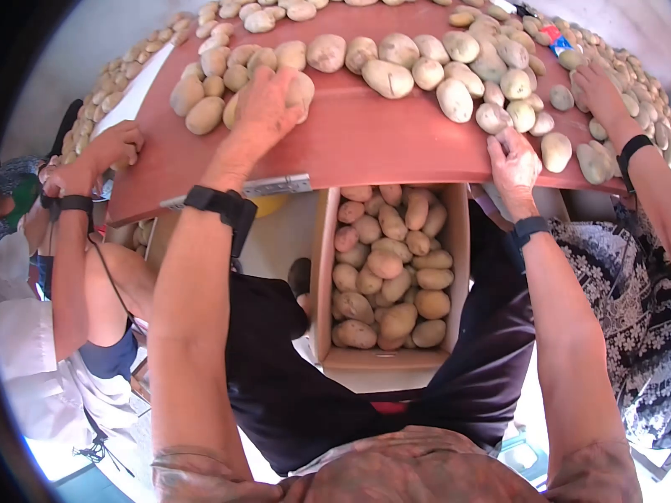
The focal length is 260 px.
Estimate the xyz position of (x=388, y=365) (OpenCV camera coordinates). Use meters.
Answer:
(0.101, 0.229, 0.475)

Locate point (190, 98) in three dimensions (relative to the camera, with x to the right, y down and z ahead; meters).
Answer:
(-0.238, -0.235, 0.303)

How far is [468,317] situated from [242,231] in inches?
15.19

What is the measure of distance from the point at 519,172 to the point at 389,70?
233mm

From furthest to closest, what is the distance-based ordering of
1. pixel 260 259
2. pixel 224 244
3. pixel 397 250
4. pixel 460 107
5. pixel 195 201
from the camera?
1. pixel 260 259
2. pixel 397 250
3. pixel 460 107
4. pixel 224 244
5. pixel 195 201

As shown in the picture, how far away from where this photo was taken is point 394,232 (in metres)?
0.53

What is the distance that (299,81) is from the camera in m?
0.30

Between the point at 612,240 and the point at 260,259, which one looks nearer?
the point at 612,240

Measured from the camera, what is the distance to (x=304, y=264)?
2.183 ft

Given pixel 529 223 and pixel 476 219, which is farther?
pixel 476 219

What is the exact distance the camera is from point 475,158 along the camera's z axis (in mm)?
315

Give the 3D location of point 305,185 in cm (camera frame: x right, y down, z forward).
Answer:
(-4.1, -8.8, 33.8)

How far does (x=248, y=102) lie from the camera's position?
0.24 metres

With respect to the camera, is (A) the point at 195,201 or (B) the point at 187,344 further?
(A) the point at 195,201

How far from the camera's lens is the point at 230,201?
9.13 inches

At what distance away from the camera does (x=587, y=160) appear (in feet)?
0.90

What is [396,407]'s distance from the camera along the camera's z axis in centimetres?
37.0

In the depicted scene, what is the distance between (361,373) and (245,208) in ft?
1.17

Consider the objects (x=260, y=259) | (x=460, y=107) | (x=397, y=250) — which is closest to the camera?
(x=460, y=107)

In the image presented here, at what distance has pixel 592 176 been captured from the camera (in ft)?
0.86

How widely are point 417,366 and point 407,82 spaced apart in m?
0.51

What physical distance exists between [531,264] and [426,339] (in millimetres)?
298

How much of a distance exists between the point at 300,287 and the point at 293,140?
39.6 cm
